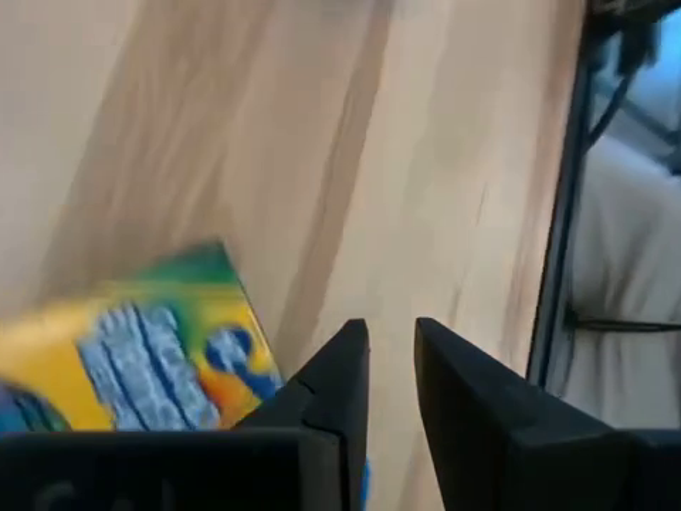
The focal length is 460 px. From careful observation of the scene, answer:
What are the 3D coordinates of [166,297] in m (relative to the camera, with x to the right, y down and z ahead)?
(-0.058, 0.014, 0.153)

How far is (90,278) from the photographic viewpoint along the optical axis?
168 mm

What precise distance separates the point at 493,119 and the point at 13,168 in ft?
0.77

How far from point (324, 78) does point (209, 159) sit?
0.07 metres

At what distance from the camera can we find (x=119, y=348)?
0.14 meters

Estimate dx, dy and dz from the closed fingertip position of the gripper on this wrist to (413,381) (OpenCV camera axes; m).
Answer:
(0.024, 0.042, 0.117)

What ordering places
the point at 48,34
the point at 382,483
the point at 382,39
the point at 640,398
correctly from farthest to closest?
the point at 640,398, the point at 382,39, the point at 382,483, the point at 48,34

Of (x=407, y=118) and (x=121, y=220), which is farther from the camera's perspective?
(x=407, y=118)

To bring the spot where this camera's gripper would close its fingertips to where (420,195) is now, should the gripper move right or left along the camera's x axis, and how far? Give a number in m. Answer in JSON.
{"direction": "right", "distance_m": 0.030}

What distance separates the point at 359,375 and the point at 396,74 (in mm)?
199

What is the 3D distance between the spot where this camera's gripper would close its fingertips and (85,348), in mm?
96

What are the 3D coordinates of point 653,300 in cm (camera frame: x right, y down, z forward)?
(41.5, 5.9, 59.7)

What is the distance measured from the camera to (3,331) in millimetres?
134

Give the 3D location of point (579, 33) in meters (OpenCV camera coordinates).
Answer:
(0.160, -0.149, 0.304)

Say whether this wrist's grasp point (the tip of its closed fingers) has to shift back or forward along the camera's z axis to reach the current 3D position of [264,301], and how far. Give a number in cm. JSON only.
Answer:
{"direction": "forward", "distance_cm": 8.7}

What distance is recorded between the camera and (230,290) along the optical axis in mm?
162

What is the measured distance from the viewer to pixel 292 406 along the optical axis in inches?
2.56

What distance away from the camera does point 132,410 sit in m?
0.14

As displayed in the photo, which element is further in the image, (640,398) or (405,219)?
(640,398)

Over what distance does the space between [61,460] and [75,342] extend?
4.75 inches

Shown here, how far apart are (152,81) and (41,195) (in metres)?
0.06

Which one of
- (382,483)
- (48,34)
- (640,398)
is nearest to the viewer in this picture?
(48,34)

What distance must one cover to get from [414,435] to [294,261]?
104 mm

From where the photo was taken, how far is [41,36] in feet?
0.55

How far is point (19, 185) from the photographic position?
0.16 m

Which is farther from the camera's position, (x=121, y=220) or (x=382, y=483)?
(x=382, y=483)

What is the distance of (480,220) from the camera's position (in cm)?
25.5
